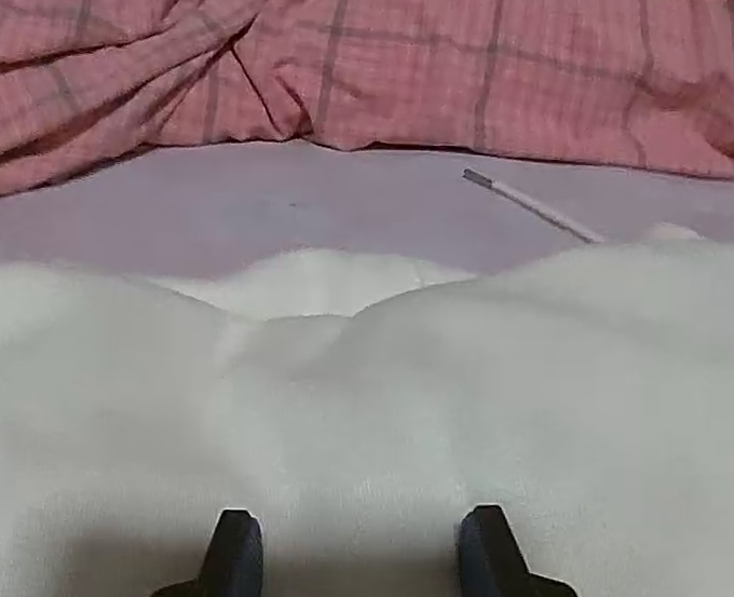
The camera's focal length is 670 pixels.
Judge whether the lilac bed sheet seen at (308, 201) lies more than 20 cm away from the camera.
yes
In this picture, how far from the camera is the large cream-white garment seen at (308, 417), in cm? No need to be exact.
roughly 16 cm
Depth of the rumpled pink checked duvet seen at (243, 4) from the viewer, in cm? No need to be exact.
roughly 44 cm
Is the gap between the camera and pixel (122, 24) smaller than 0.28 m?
no
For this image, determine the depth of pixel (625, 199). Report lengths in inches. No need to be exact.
roughly 15 in
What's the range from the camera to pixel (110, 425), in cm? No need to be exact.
roughly 15 cm
